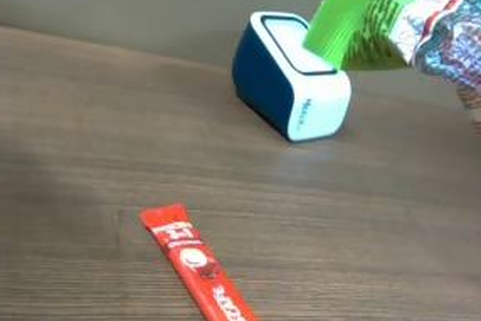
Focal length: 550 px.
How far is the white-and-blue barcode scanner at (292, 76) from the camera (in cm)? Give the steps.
True span ~ 13.4 cm
Edge pixels: (244, 34), (342, 120)
Span in pixels = sqrt((342 - 244)**2 + (120 - 34)**2) = 130 px
Distance from the camera = focal length * true span / span in pixels = 550 * 13.4 / 130 = 56.7 cm
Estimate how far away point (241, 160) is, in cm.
48.9
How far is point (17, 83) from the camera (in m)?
0.485
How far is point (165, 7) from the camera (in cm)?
59.9
